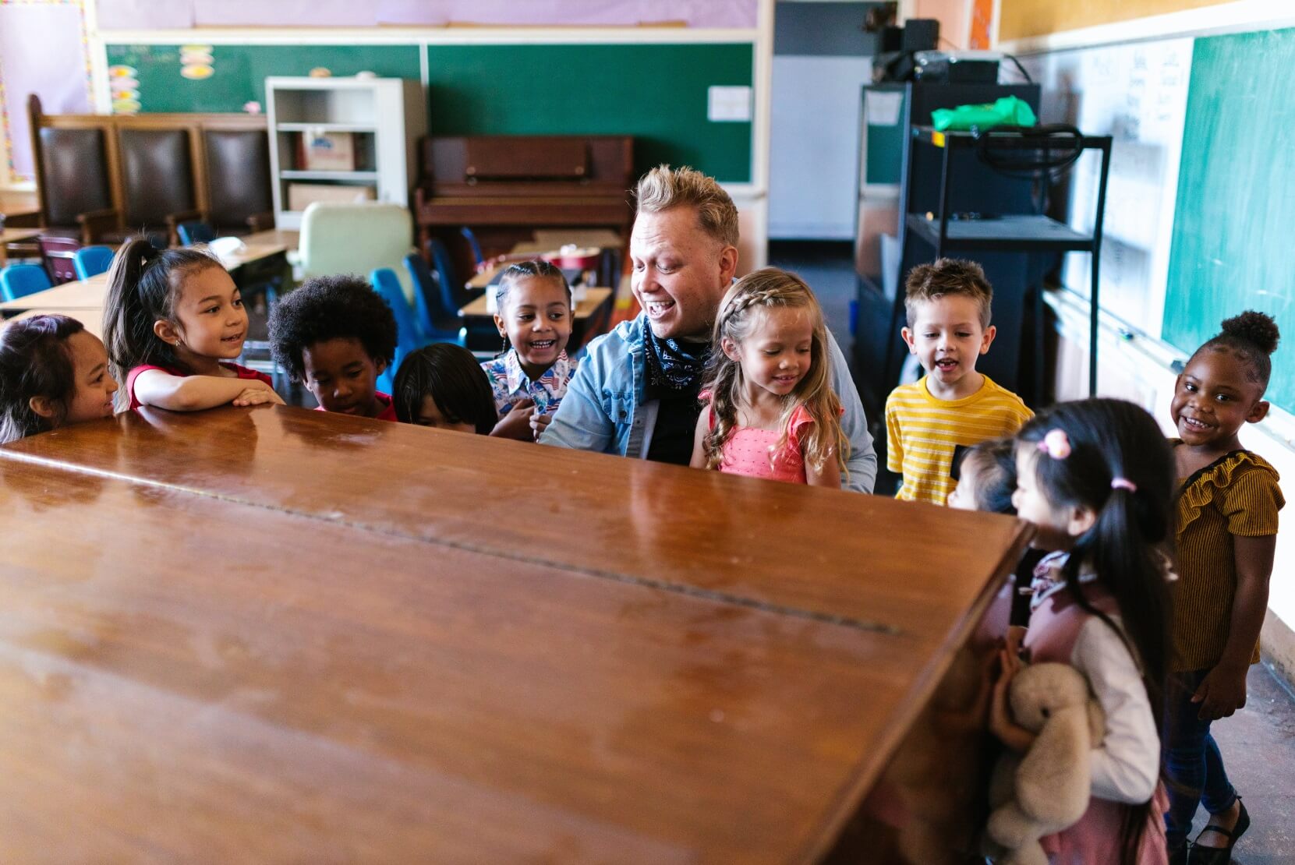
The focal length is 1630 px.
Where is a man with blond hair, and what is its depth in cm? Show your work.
Location: (675, 334)
Edge pixels: (672, 461), (677, 168)
Span in the image = sqrt((677 - 672)^2 + (461 - 168)^2) = 293 px
True span ≈ 54.2 cm
Distance = focal length * true span / span in the image = 1630 * 54.2 / 293 = 301.5 cm
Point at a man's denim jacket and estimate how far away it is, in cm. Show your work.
Location: (634, 420)
Edge pixels: (566, 393), (867, 425)
Span in the image = sqrt((867 - 566)^2 + (425 - 393)^2) = 303 px
True span ≈ 56.4 cm
Distance = focal length * true span / span in the image = 1630 * 56.4 / 303 = 303.4 cm
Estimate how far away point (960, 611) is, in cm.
214.2
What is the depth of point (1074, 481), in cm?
234.2
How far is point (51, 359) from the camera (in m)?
2.750
